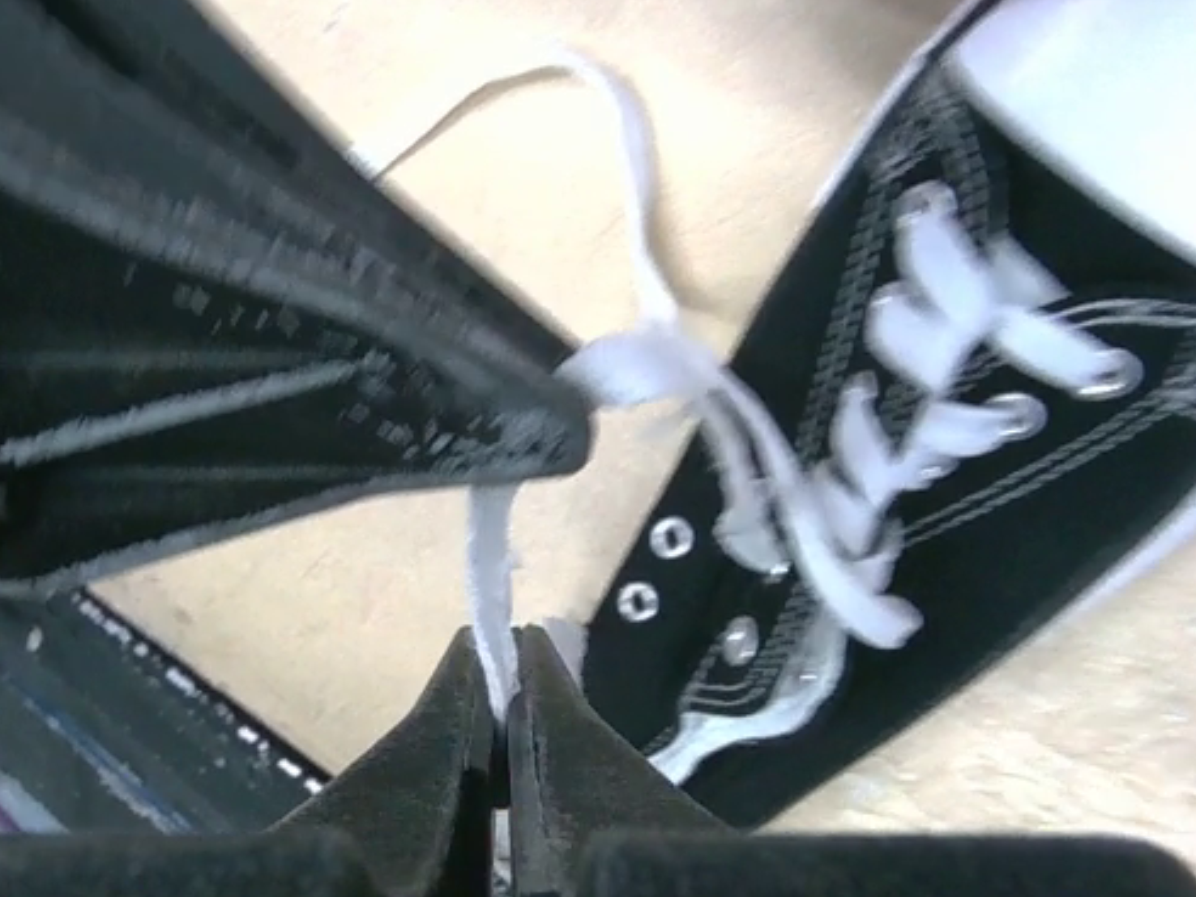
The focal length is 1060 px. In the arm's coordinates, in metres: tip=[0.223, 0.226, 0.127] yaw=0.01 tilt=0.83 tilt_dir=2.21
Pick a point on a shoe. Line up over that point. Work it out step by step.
Shoe: at (1104, 263)
Where the gripper would land: (718, 529)
Gap right in the image ≈ 0.064 m
Gap up in the image ≈ 0.053 m
Image right, in the arm's axes = (cos(yaw), sin(yaw)) = (cos(0.01), sin(0.01)) = (1.000, 0.010)
Image up, in the arm's axes = (-sin(yaw), cos(yaw)) = (-0.010, 1.000)
Move = gap right · image right + gap up · image up = 0.064 · (1.000, 0.010) + 0.053 · (-0.010, 1.000) = (0.063, 0.054) m
Goal = tip + move = (0.223, 0.226) + (0.063, 0.054) = (0.286, 0.280) m
Length of the move = √(0.063² + 0.054²) = 0.083 m
Lined up before moving (within 0.02 m)? 0.083 ≥ 0.02, so no
